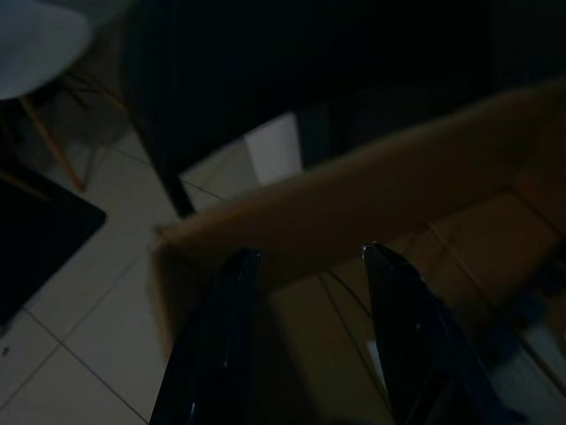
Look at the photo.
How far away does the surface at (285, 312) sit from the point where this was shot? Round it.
around 39 centimetres

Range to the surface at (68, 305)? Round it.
around 89 centimetres

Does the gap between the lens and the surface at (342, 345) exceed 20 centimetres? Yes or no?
yes

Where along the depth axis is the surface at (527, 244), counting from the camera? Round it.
around 40 centimetres

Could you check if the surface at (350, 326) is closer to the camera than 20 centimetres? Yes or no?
no

